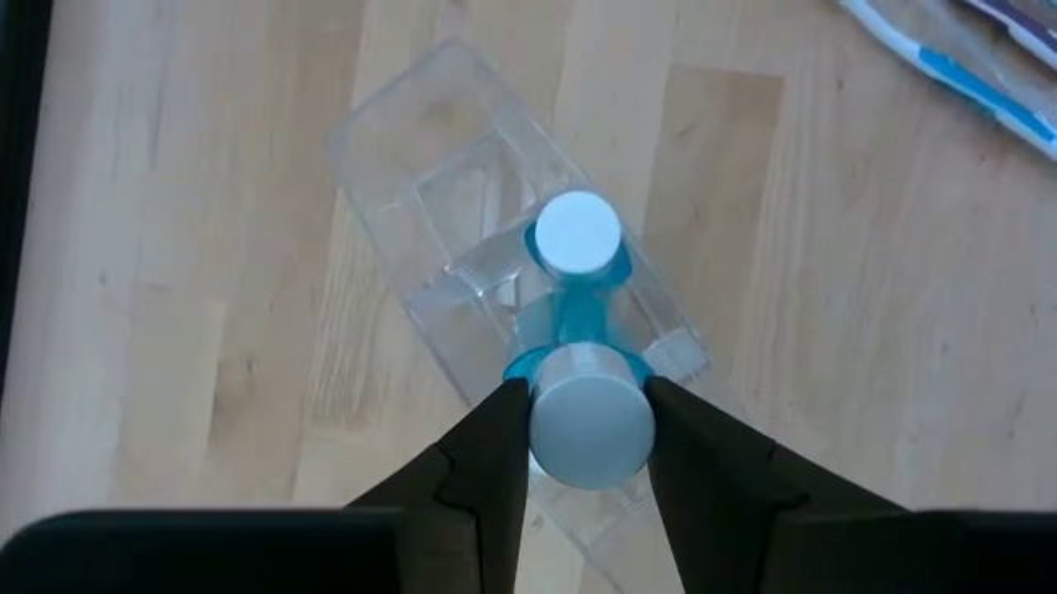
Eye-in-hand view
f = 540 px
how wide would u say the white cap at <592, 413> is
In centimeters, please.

Around 2.0 centimeters, I'd say.

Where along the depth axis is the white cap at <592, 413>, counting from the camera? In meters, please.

Roughly 0.088 meters from the viewpoint.

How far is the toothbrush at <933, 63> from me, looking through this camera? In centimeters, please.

About 21.0 centimeters from the camera.

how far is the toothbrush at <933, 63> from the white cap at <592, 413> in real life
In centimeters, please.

~22.4 centimeters

